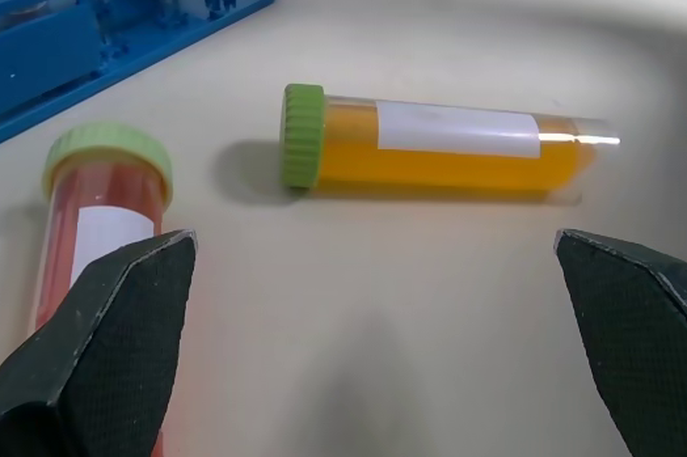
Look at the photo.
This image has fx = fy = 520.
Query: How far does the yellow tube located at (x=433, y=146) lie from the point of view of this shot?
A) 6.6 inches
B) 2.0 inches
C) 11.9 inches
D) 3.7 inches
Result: A) 6.6 inches
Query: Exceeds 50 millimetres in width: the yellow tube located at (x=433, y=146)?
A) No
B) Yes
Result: A) No
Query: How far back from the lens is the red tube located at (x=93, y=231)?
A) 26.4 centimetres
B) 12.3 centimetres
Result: B) 12.3 centimetres
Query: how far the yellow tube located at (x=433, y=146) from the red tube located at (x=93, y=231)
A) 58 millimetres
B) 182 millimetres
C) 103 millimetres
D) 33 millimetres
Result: C) 103 millimetres
